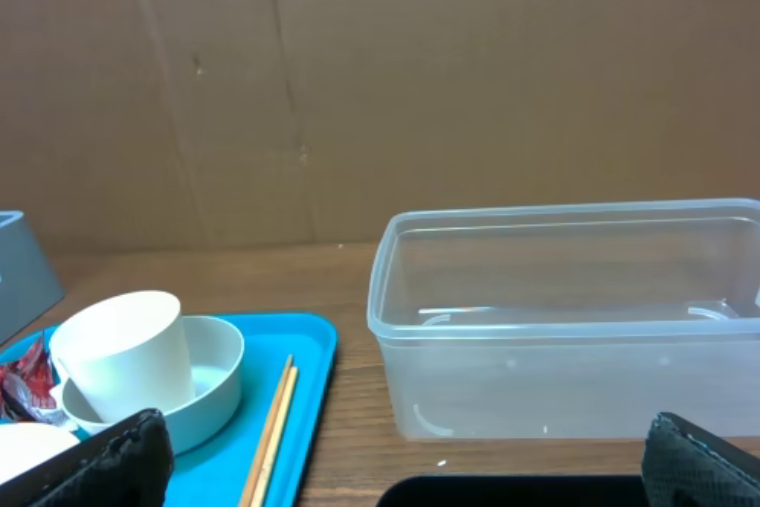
Question: Would shifting the wooden chopstick seen at (278, 394) a little to the left in the picture bring it closer to the white cup seen at (119, 348) there?
Answer: Yes.

Question: Looking through the wrist camera, on which side of the gripper would you not find the white cup seen at (119, 348): right or left?
Answer: Right.

Question: If the gripper moved left, as seen from its wrist camera, would that carry it toward the wooden chopstick seen at (278, 394)?
Answer: Yes.

Question: Would the red snack wrapper seen at (20, 381) survive a crop that discards everything to the left of the gripper?
Answer: No.

